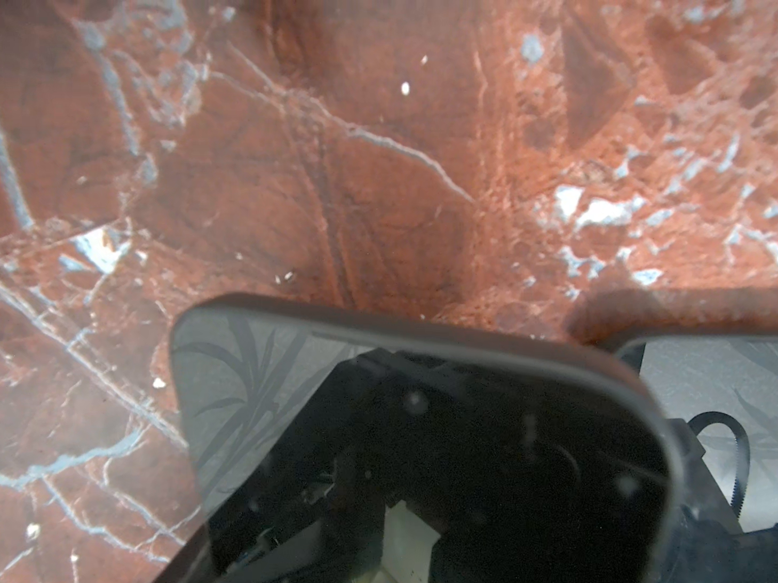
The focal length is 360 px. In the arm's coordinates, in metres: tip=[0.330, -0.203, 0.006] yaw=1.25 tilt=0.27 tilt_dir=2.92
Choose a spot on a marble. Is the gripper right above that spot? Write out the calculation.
Marble: pixel (553, 169)
Spot straight below the gripper: (375, 516)
Error right in the image ≈ 0.040 m
Error up in the image ≈ 0.083 m
Image right, in the arm's axes = (cos(yaw), sin(yaw)) = (cos(1.25), sin(1.25)) = (0.315, 0.949)
Image up, in the arm's axes = (-sin(yaw), cos(yaw)) = (-0.949, 0.315)
Move = error right × image right + error up × image up = 0.040 × (0.315, 0.949) + 0.083 × (-0.949, 0.315) = (-0.066, 0.064) m
Target = tip + move = (0.330, -0.203) + (-0.066, 0.064) = (0.264, -0.139) m
Distance to move = √((-0.066)² + 0.064²) = 0.092 m
Lined up (within 0.02 m)? 0.092 ≥ 0.02, so no
